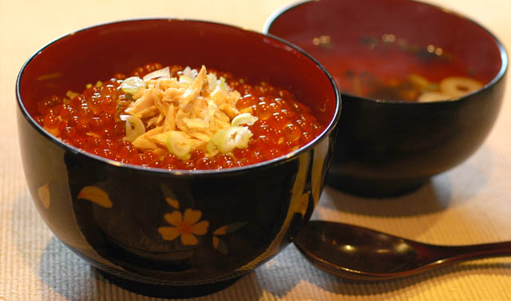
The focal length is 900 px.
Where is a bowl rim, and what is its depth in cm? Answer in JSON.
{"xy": [180, 172], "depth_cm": 33.5}
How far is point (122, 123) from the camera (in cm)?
39.8
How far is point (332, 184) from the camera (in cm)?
49.3
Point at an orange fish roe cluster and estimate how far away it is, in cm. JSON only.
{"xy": [111, 142], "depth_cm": 38.4}
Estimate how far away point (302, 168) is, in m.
0.360
